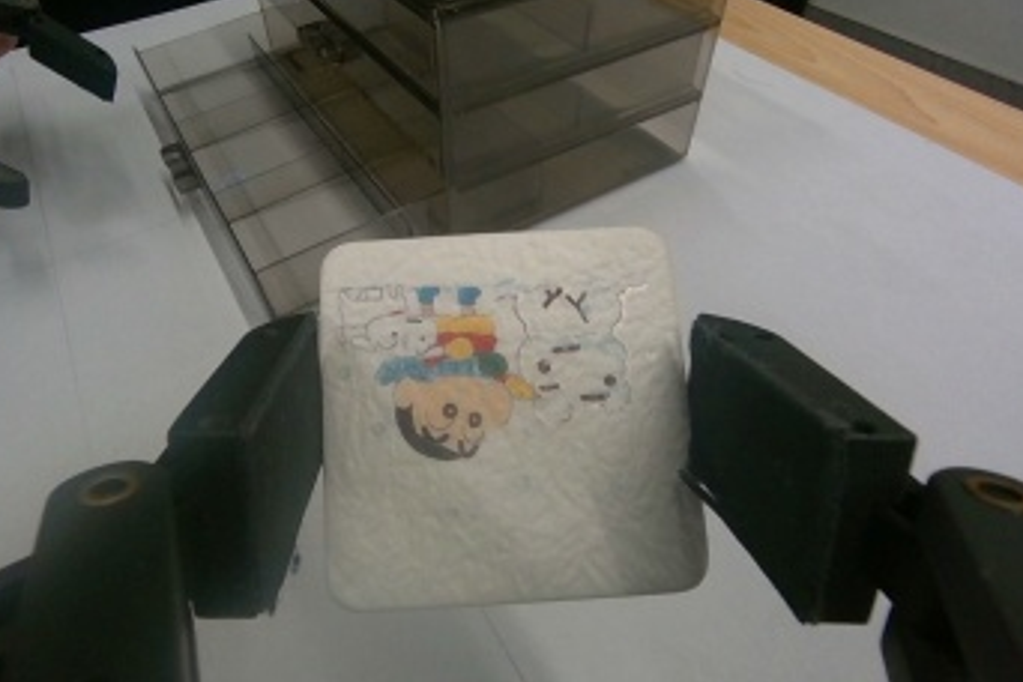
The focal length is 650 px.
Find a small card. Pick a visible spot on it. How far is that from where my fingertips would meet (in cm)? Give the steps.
Where the fingertips would meet: at (498, 375), depth ≈ 11.2 cm
Small card: at (504, 375), depth ≈ 9.1 cm
Ahead = object depth − fingertip depth = 9.1 − 11.2 = -2.1 cm
Right of the fingertips ≈ -0.1 cm
Down from the fingertips ≈ -0.2 cm
Straight-line distance = √(ahead² + right² + down²) = √((-2.1)² + (-0.1)² + (-0.2)²) = 2.1 cm
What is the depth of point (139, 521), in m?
0.061
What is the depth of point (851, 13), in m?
1.803
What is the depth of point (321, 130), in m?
0.348
